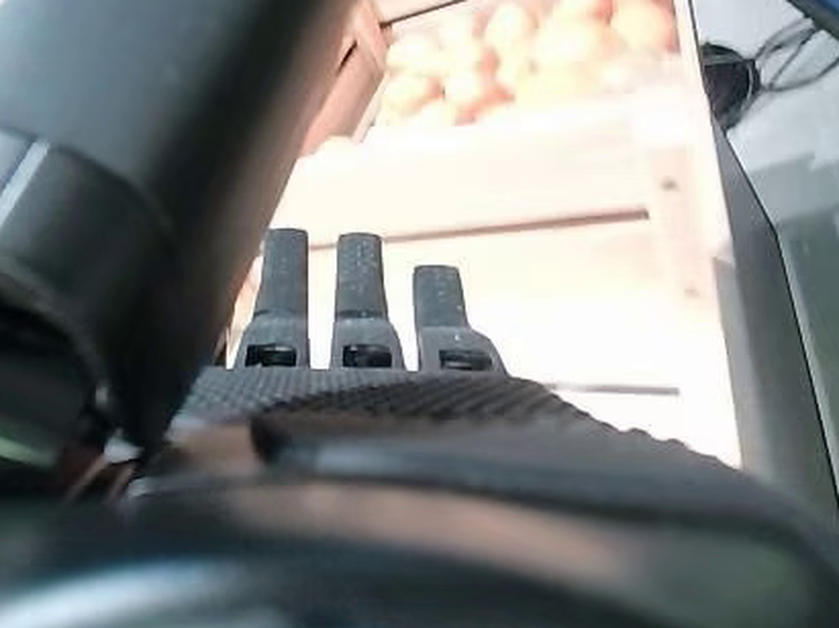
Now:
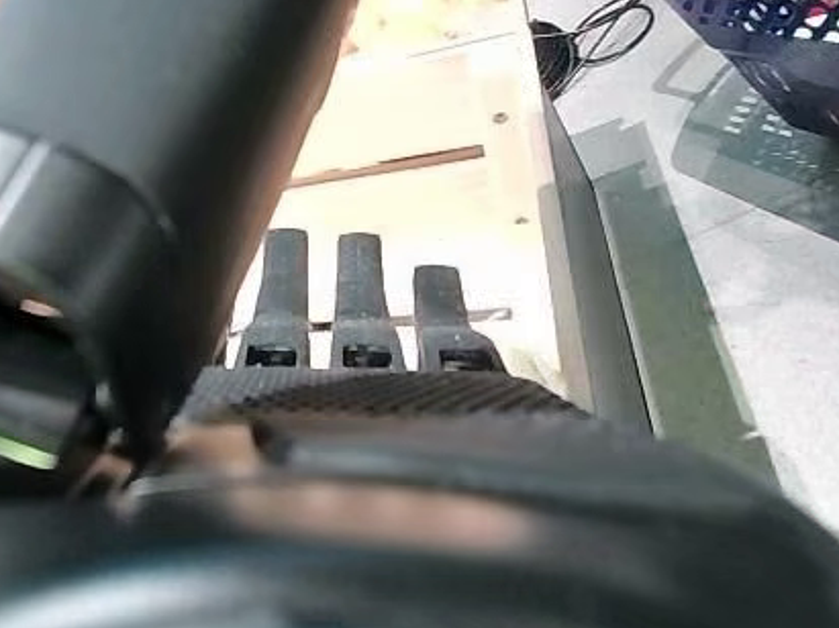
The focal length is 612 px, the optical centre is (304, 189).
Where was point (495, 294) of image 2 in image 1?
[661, 373]
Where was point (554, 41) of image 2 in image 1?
[729, 67]
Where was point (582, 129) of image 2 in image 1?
[763, 166]
